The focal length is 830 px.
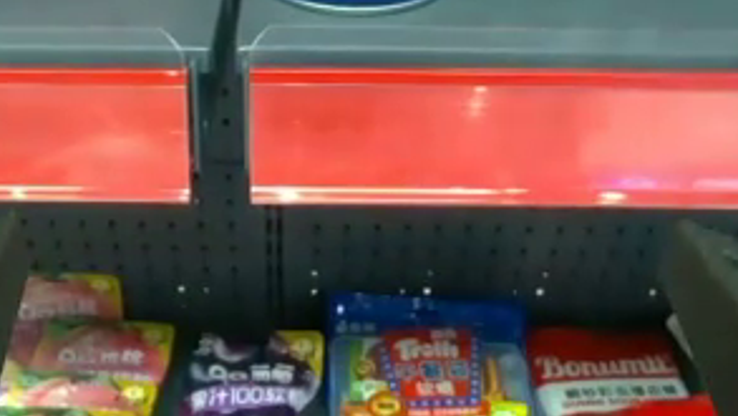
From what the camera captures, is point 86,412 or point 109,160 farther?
point 86,412

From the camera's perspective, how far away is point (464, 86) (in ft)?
0.81

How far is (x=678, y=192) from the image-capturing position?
0.851ft

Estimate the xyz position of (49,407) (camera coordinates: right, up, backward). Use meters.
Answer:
(-0.241, -0.150, -0.591)

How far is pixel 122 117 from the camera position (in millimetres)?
242

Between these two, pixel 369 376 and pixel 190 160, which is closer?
pixel 190 160

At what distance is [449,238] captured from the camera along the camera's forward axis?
2.306 ft

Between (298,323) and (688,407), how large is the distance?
1.038 feet

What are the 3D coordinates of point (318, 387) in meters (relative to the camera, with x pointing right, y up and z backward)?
(-0.040, -0.140, -0.634)

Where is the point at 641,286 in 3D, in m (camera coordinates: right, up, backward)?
(0.236, -0.070, -0.742)

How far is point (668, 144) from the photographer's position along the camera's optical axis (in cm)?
25.5

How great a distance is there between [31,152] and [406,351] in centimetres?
44.5

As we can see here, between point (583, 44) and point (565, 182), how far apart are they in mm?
41

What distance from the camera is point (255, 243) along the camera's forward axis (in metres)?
0.69

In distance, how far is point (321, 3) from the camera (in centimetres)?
27.1

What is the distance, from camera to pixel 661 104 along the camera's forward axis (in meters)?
0.25

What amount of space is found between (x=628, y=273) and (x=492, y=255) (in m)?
0.12

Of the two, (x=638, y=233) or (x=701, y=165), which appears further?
(x=638, y=233)

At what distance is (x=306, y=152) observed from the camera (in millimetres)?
246

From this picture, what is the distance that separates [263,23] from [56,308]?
1.663 feet

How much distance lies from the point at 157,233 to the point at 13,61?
18.07 inches
